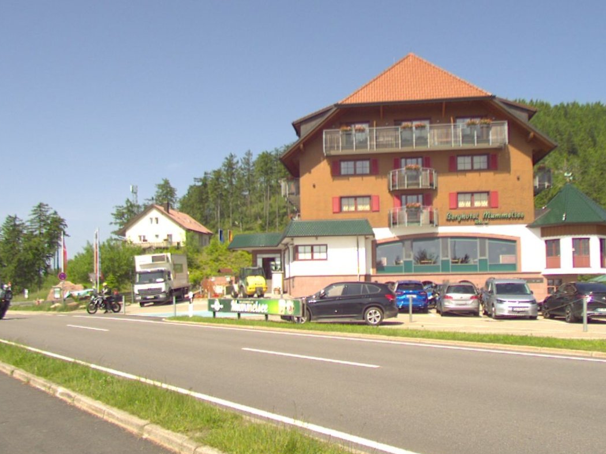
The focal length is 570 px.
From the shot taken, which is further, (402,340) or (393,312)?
(393,312)

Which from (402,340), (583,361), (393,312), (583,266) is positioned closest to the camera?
(583,361)

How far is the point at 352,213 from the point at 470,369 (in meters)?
37.2

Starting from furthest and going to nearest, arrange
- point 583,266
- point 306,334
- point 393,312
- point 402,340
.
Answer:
point 583,266 → point 393,312 → point 306,334 → point 402,340

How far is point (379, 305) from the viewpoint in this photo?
806 inches

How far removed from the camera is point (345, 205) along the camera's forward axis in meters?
47.0

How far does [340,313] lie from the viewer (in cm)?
2051

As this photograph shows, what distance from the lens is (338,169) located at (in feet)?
153

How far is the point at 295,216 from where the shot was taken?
52305 mm

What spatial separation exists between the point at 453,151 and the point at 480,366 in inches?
1506

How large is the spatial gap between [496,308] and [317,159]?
994 inches

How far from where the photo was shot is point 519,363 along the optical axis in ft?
31.7

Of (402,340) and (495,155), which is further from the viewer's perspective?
(495,155)

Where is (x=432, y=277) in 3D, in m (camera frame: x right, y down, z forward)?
(10.18, 3.89, 44.88)

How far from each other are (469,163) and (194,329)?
3244 cm

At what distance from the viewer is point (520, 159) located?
44.8 meters

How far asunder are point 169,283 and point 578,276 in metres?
30.9

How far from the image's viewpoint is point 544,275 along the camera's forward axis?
43.8m

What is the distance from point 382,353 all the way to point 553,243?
119 ft

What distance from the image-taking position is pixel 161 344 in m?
13.6

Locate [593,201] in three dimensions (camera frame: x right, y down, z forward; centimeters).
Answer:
(2230, -186, 4430)

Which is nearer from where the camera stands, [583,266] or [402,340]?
[402,340]

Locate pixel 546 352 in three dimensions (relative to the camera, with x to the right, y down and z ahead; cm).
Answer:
(479, 238, 1110)
